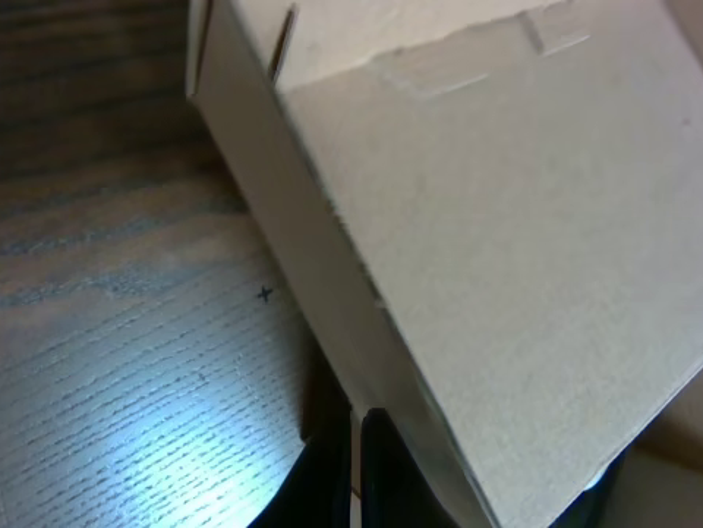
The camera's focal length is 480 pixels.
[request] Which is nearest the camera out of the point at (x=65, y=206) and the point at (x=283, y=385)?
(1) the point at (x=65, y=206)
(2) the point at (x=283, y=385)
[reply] 1
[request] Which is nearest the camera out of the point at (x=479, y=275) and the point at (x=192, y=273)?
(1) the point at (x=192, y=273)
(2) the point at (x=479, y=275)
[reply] 2
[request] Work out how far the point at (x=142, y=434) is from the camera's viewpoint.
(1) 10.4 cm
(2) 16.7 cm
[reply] 2
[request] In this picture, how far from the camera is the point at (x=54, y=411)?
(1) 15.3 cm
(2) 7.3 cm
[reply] 1
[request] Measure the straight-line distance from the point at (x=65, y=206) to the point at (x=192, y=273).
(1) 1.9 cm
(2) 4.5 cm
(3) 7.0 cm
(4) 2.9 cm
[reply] 2
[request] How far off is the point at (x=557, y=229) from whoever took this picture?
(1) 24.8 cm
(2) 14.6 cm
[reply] 2
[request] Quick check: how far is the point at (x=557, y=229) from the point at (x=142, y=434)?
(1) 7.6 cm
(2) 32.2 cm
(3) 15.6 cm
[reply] 3
